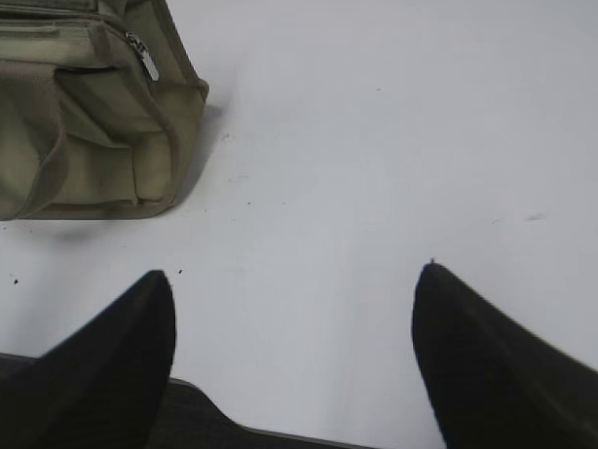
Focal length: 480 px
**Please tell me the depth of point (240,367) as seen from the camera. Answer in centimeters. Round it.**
Around 35 centimeters.

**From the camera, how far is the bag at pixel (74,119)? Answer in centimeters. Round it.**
Around 37 centimeters.

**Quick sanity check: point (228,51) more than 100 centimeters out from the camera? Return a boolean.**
False

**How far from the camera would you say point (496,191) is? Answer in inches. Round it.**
Around 16 inches.

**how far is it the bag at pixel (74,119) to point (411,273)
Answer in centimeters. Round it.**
Around 29 centimeters.

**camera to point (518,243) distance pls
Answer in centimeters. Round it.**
Around 38 centimeters.

